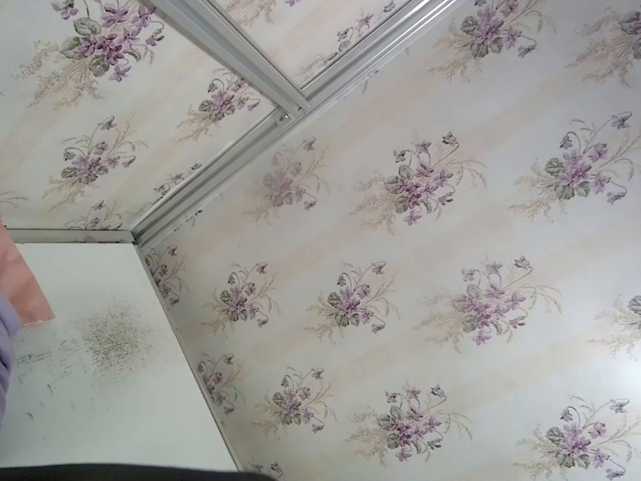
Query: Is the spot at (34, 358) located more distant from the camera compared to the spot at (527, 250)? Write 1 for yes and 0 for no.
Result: 0
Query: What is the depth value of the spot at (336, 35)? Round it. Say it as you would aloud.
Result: Sixty-three centimetres.
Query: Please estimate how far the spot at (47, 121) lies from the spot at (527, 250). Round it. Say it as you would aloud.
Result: Sixty-eight centimetres.
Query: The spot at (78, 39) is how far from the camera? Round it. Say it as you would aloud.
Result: Forty-one centimetres.
